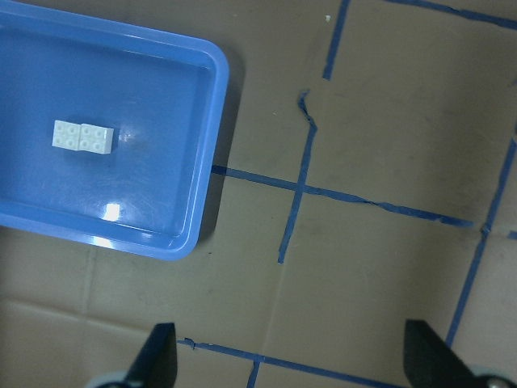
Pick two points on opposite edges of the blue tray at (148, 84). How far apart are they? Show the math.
Real span ≈ 26.4 cm
Edges: (74, 240), (118, 22)
Apparent span = √((118 - 74)² + (240 - 22)²) = 222 px
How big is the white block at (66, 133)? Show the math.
Real span ≈ 3.2 cm
Edges: (64, 148), (68, 122)
Apparent span = √((68 - 64)² + (148 - 122)²) = 26 px
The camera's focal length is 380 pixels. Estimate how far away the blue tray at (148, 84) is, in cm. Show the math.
Depth = focal length · real span / apparent span = 380 · 26.4 / 222 = 45.2 cm
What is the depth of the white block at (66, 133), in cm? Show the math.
Depth = focal length · real span / apparent span = 380 · 3.2 / 26 = 46.8 cm
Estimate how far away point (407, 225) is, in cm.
47.3
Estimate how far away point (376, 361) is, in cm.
50.2
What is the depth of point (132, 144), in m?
0.478
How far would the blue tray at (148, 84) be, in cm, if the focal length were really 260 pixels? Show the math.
Depth = focal length · real span / apparent span = 260 · 26.4 / 222 = 30.9 cm
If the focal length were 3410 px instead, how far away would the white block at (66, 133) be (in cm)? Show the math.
Depth = focal length · real span / apparent span = 3410 · 3.2 / 26 = 419.7 cm
